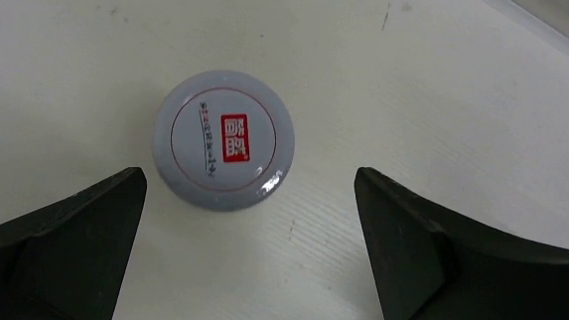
A gripper closing on the lid needs an opening of about 59 mm.
The z-distance from the camera to the lid is 163 mm.
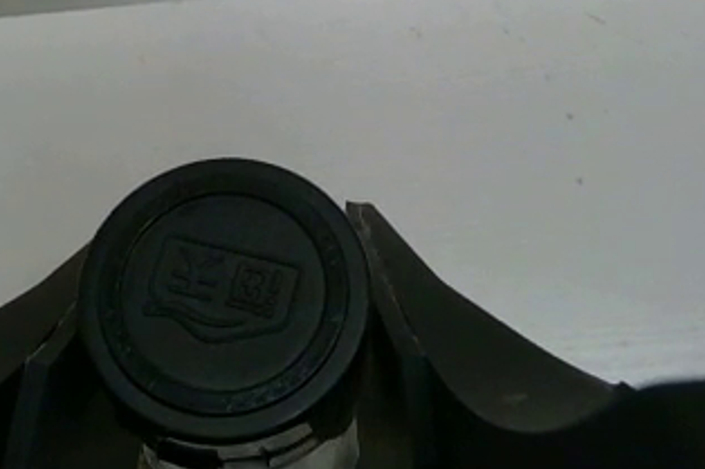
A gripper closing on the round black cap needs an opening of about 32 mm.
The z-distance from the camera to the round black cap is 98 mm.
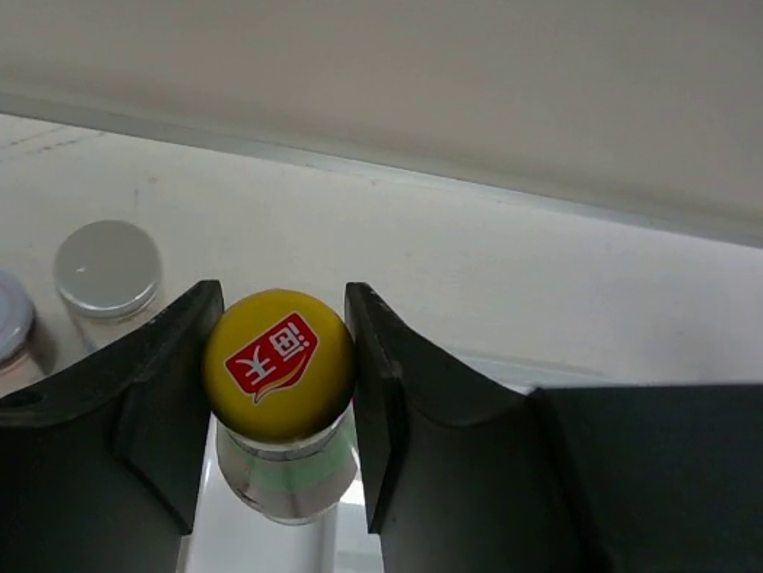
A gripper closing on the yellow-capped bottle needs an opening of about 27 mm.
The z-distance from the camera to the yellow-capped bottle is 115 mm.
